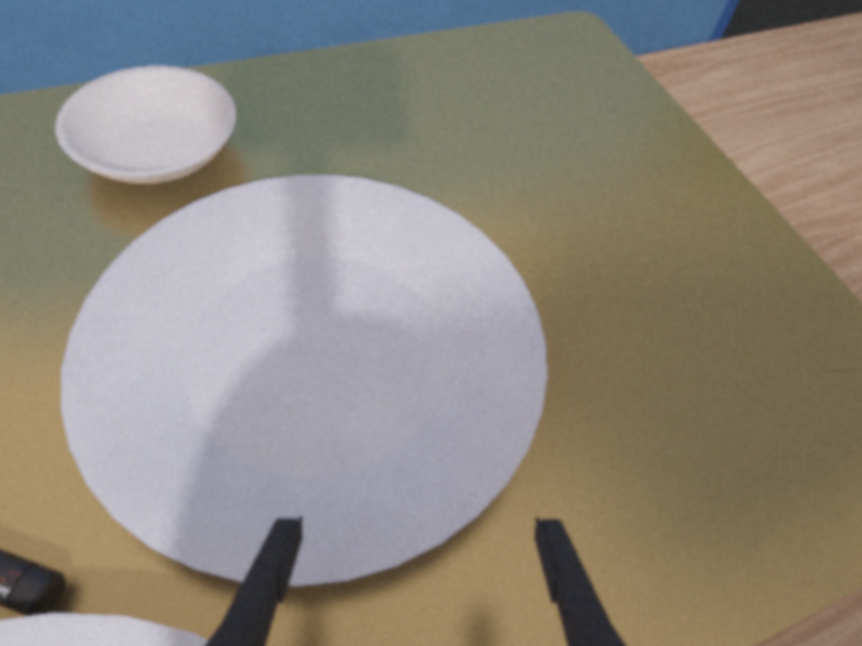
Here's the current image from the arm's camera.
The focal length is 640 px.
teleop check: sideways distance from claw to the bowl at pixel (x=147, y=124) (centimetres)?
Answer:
14.2cm left, more or less.
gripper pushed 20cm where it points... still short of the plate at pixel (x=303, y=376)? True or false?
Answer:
false
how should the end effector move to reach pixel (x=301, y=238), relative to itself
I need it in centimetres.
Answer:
Move 5.5cm left, 5.8cm up and 14.1cm forward.
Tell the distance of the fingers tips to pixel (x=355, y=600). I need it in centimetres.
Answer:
roughly 6.0cm
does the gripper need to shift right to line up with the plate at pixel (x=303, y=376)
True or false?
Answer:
false
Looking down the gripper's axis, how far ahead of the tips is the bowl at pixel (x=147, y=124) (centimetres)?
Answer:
Around 19.7cm to go.
